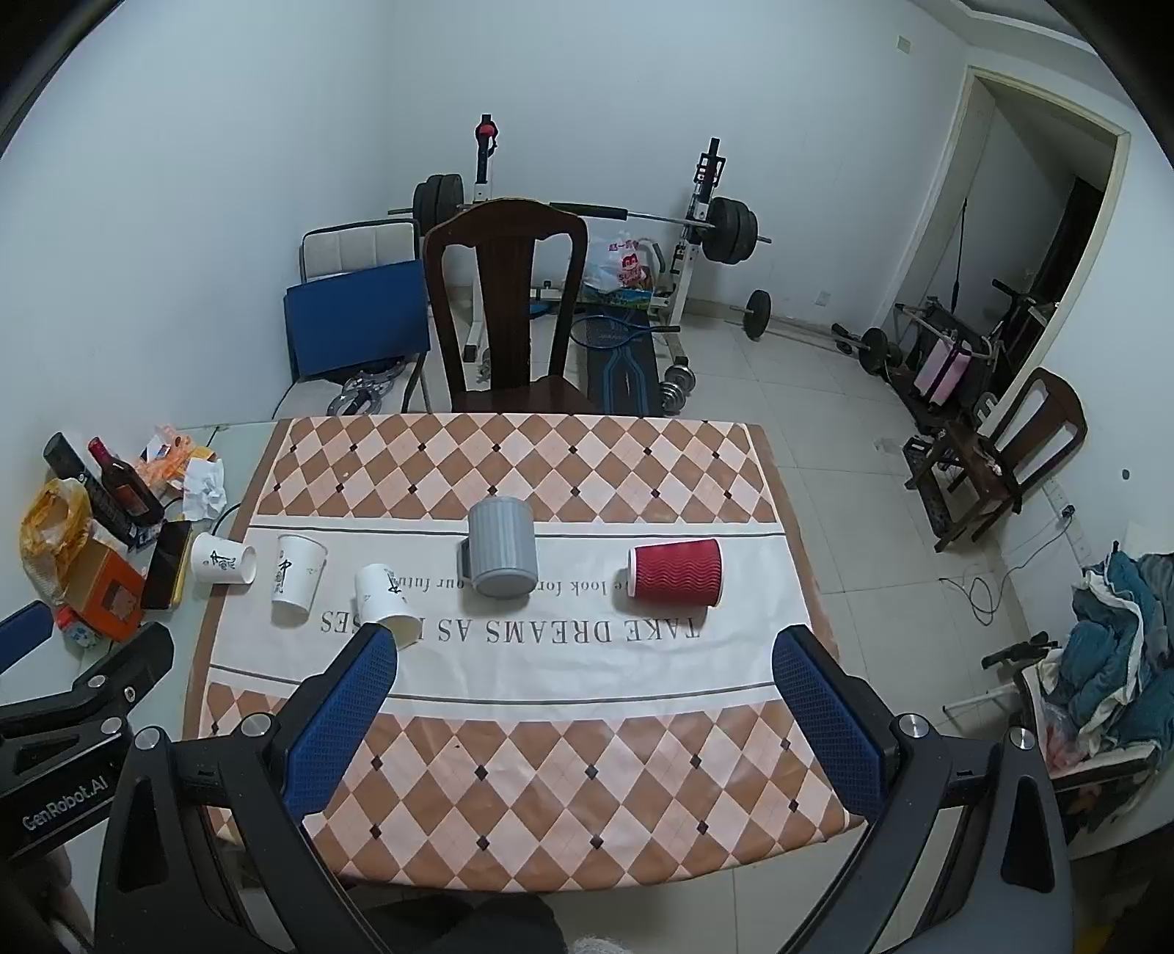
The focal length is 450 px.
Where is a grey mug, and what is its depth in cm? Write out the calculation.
Location: (502, 547)
Endpoints: (498, 496), (498, 598)
Span in the image = 598 − 496 = 102 px
Real span ≈ 12.1 cm
Depth = focal length × real span ÷ span in the image = 450 × 12.1 ÷ 102 = 53.4 cm
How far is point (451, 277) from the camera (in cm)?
221.9
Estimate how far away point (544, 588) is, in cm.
56.4
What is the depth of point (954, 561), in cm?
155.2
